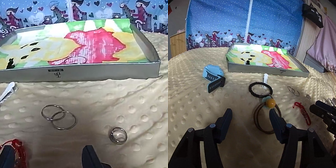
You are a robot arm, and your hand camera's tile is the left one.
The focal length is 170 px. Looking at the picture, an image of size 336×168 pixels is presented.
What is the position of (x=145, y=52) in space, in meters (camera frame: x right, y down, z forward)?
(0.127, -0.066, 0.316)

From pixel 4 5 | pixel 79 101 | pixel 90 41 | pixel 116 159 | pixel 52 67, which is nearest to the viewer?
pixel 116 159

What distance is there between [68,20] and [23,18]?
264 mm

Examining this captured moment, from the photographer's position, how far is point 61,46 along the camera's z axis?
387mm

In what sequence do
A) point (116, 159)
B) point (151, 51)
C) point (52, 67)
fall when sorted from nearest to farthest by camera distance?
point (116, 159) → point (52, 67) → point (151, 51)

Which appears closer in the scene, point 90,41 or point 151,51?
point 151,51

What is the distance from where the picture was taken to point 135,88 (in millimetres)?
231

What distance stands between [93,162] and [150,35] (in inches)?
16.71

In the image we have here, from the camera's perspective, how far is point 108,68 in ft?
0.791

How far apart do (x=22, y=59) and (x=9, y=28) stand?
2.342 ft

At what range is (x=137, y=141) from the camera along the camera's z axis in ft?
0.530

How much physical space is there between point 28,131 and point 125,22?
0.390 metres

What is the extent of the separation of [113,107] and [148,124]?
51 mm

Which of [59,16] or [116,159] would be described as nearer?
[116,159]

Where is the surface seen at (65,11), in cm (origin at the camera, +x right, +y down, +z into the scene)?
(-8.4, -40.5, 85.1)

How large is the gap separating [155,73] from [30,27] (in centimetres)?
37.3

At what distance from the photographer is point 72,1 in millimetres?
825

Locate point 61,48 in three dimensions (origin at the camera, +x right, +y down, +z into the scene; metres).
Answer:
(-0.050, -0.084, 0.377)

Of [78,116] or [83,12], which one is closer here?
[78,116]

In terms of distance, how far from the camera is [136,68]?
0.778 ft

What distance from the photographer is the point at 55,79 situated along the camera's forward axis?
0.255 m

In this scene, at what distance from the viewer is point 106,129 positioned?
0.179 metres

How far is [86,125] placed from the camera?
0.596ft
